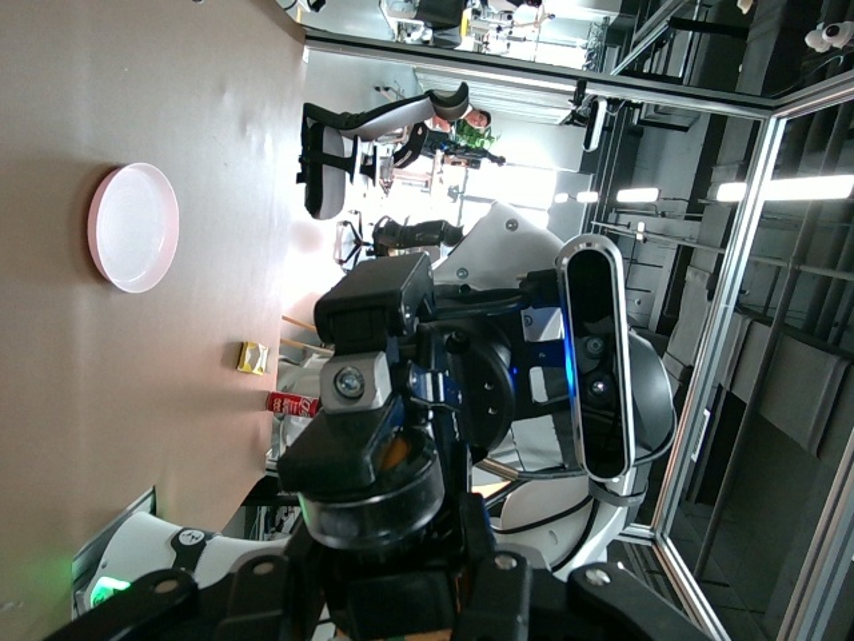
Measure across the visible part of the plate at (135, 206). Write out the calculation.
Actual span: about 18.3 cm
Opposite edges: (133, 163), (133, 291)
Apparent span = 291 - 163 = 128 px
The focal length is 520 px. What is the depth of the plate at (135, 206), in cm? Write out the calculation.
Distance from the camera = focal length * actual span / apparent span = 520 * 18.3 / 128 = 74.3 cm
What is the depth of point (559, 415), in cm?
22.6
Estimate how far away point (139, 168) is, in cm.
72.7
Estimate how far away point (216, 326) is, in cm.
109.5
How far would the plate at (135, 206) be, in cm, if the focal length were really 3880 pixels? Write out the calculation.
Distance from the camera = focal length * actual span / apparent span = 3880 * 18.3 / 128 = 554.7 cm
